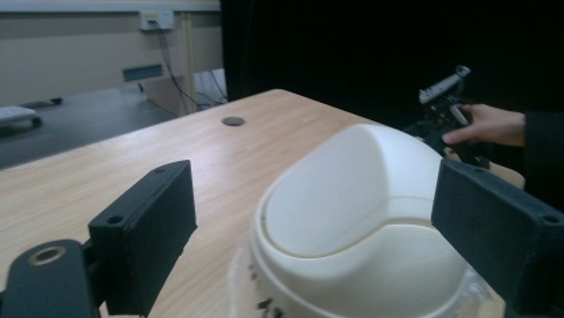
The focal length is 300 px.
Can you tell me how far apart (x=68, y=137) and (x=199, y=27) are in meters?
0.938

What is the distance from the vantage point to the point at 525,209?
0.212 feet

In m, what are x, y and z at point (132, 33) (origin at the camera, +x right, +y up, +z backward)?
(-0.720, 0.607, -1.409)

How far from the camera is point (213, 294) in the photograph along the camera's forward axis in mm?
292

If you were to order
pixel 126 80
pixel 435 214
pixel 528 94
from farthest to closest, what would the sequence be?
1. pixel 126 80
2. pixel 528 94
3. pixel 435 214

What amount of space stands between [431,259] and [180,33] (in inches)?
68.61

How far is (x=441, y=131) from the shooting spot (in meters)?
0.497

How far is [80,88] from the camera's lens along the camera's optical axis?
4.392ft

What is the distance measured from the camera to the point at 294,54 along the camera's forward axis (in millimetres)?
1617

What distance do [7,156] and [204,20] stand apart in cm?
119.1

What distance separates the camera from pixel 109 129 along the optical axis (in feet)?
5.611

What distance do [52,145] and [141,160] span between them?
141.1cm

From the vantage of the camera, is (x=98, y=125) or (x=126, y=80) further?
(x=98, y=125)

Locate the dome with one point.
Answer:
(355, 199)

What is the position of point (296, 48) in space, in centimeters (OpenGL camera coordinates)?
(7.8, 60.4, -159.4)

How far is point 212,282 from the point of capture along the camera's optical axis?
30.3 centimetres

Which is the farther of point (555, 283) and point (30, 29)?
point (30, 29)

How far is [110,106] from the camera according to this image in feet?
6.496
